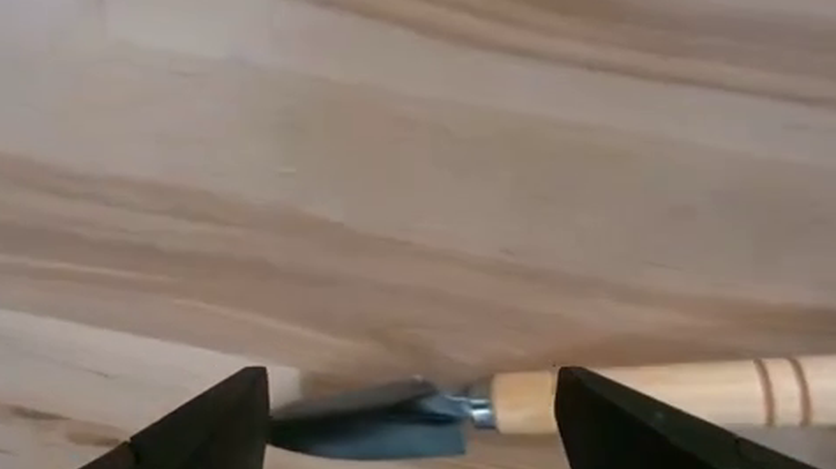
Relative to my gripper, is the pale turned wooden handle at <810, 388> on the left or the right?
Relative to my fingers, the pale turned wooden handle at <810, 388> is on my right.
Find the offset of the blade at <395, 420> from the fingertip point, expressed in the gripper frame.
Relative to the jaws and in their own frame, the blade at <395, 420> is 0.3 centimetres left, 3.8 centimetres down and 4.8 centimetres forward.
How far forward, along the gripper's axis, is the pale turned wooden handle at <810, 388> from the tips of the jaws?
The axial distance from the jaws to the pale turned wooden handle at <810, 388> is 2.9 centimetres.
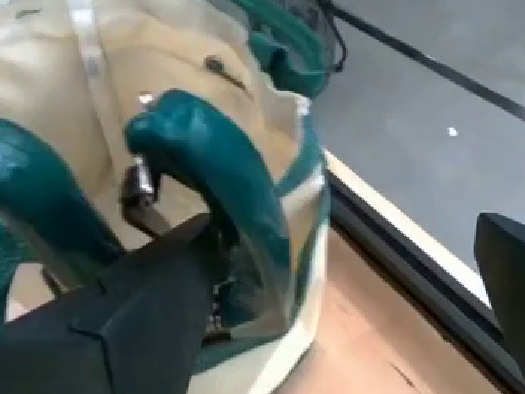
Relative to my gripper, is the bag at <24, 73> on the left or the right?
Relative to my fingers, the bag at <24, 73> is on my left.
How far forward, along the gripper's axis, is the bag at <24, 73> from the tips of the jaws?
The axial distance from the jaws to the bag at <24, 73> is 14.5 centimetres.
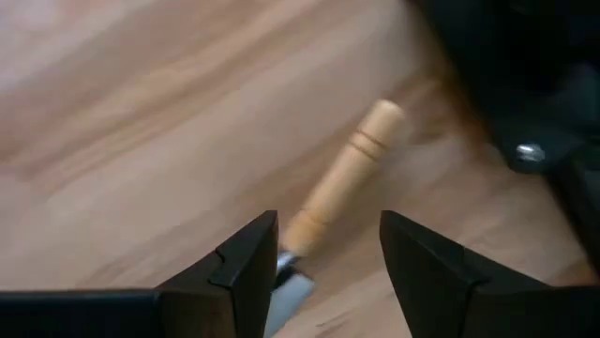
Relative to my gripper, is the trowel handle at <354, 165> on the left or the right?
Relative to my fingers, the trowel handle at <354, 165> is on my right.
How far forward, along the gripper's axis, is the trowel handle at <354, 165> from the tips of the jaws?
The axial distance from the jaws to the trowel handle at <354, 165> is 5.5 centimetres.
